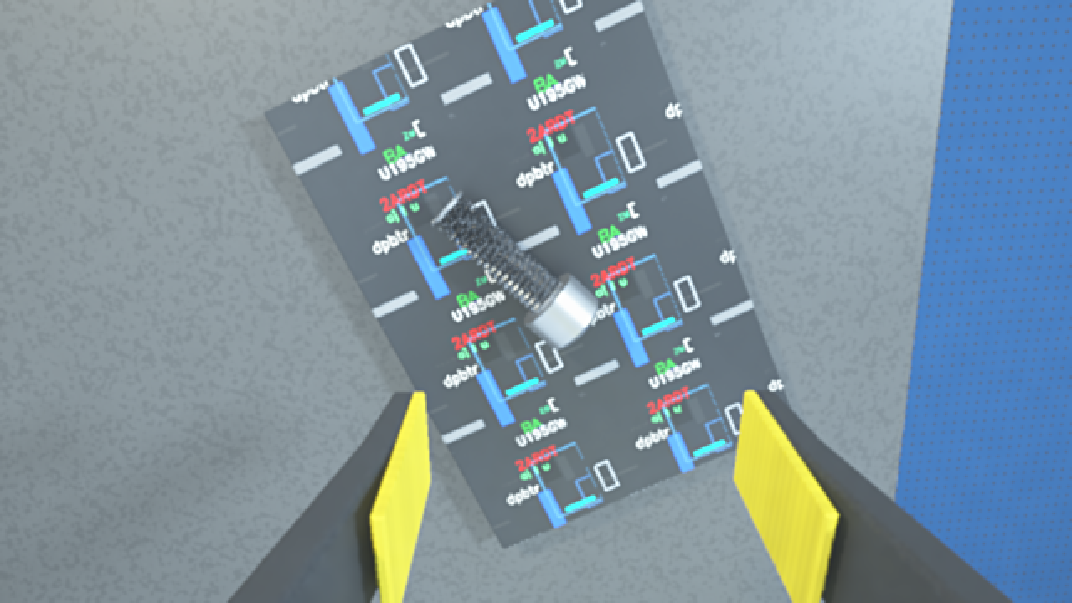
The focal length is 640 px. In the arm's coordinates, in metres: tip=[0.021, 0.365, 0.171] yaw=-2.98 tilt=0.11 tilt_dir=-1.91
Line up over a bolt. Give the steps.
Bolt: at (536, 288)
Spot straight below the gripper: (543, 296)
Offset right in the picture: about -0.002 m
Offset up in the picture: about 0.003 m
Picture right, in the arm's axes = (cos(yaw), sin(yaw)) = (cos(-2.98), sin(-2.98)) = (-0.987, -0.161)
Picture up, in the arm's axes = (-sin(yaw), cos(yaw)) = (0.161, -0.987)
Move = offset right * picture right + offset up * picture up = -0.002 * (-0.987, -0.161) + 0.003 * (0.161, -0.987) = (0.002, -0.003) m
Goal = tip + move = (0.021, 0.365) + (0.002, -0.003) = (0.023, 0.362) m
Distance to move = sqrt(0.002^2 + (-0.003)^2) = 0.004 m
Lined up to begin with (within 0.02 m)? 0.004 < 0.02, so yes
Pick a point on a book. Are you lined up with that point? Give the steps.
Book: at (585, 206)
Spot straight below the gripper: (543, 296)
Offset right in the picture: about 0.017 m
Offset up in the picture: about 0.030 m
Picture right, in the arm's axes = (cos(yaw), sin(yaw)) = (cos(-2.98), sin(-2.98)) = (-0.987, -0.161)
Picture up, in the arm's axes = (-sin(yaw), cos(yaw)) = (0.161, -0.987)
Move = offset right * picture right + offset up * picture up = 0.017 * (-0.987, -0.161) + 0.030 * (0.161, -0.987) = (-0.012, -0.032) m
Goal = tip + move = (0.021, 0.365) + (-0.012, -0.032) = (0.009, 0.333) m
Distance to move = sqrt((-0.012)^2 + (-0.032)^2) = 0.034 m
Lined up (within 0.02 m)? 0.034 >= 0.02, so no
